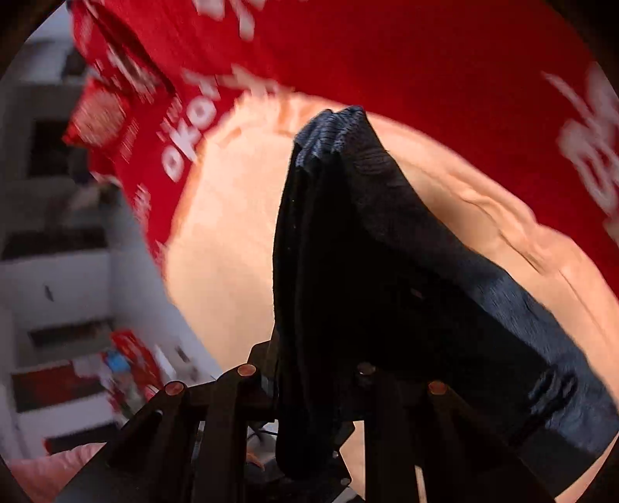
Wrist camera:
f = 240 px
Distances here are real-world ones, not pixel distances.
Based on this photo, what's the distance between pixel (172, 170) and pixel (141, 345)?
roughly 239.8 cm
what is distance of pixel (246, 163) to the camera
roughly 33.3 cm
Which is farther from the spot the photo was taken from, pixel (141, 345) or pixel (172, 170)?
pixel (141, 345)
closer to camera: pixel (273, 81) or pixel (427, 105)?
pixel (427, 105)
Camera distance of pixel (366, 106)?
roughly 22.8 cm
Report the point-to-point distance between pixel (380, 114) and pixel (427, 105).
roughly 6.7 cm
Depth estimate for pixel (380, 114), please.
roughly 22.5 cm
